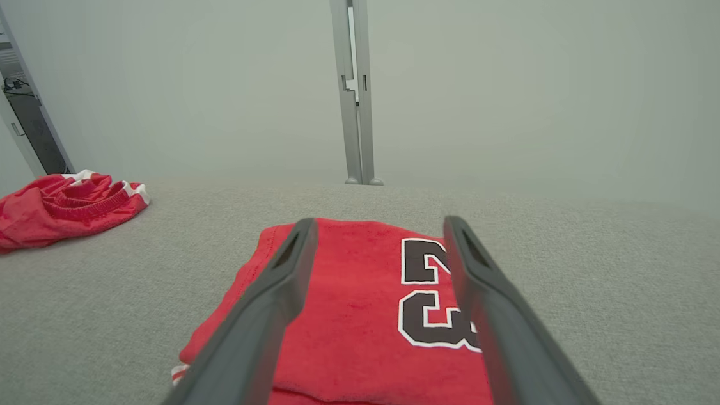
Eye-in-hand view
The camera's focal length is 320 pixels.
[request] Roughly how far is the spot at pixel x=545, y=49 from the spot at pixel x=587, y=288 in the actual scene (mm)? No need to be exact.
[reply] 551 mm.
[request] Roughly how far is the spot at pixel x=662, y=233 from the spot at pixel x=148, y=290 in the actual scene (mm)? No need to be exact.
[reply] 561 mm.
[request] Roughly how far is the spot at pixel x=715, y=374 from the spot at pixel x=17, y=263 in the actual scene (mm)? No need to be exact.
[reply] 693 mm.
